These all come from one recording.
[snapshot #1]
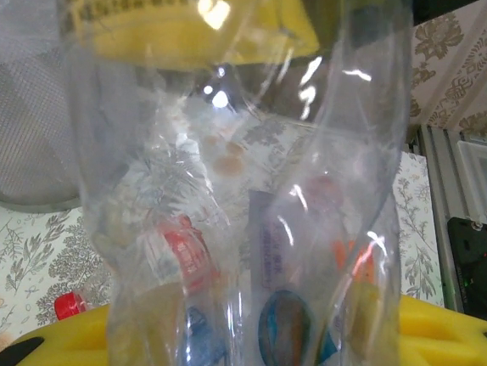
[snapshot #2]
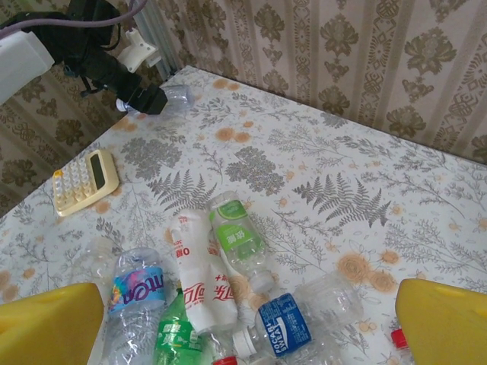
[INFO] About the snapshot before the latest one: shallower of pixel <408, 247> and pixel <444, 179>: pixel <408, 247>
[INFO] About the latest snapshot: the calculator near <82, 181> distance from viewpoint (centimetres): 60
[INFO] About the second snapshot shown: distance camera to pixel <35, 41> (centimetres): 41
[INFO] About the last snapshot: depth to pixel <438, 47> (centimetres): 42
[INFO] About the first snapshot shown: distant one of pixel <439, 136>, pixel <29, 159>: pixel <439, 136>
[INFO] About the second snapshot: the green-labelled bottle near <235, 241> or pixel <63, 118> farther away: pixel <63, 118>
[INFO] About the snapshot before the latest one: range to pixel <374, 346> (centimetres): 7
